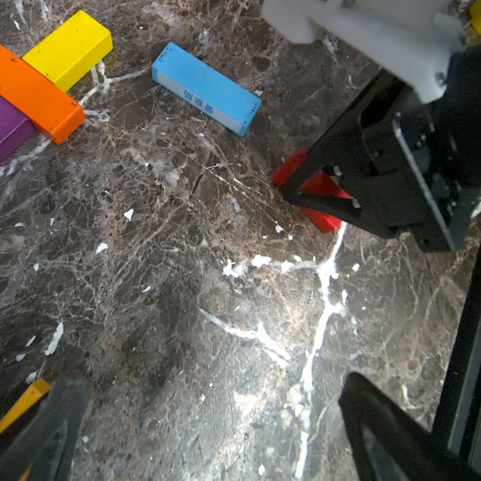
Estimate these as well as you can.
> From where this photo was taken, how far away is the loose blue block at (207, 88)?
8.3 in.
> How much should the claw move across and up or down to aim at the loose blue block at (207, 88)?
0.0 in to the left, 3.4 in up.
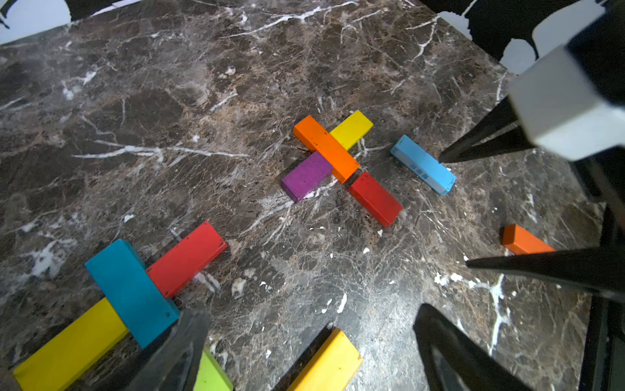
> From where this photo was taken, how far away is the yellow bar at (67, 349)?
6.2 in.
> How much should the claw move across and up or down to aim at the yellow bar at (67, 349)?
6.8 in to the left, 3.1 in down.
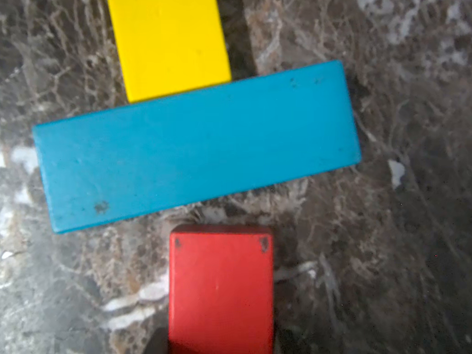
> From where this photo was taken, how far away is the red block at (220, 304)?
3.3 in.
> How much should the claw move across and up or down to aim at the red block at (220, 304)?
0.0 in to the right, 0.7 in up.
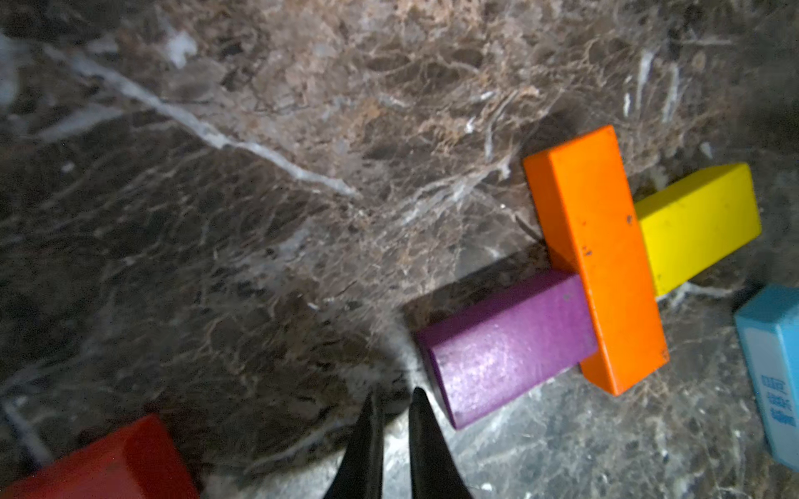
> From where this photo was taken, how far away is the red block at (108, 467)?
2.6 in.
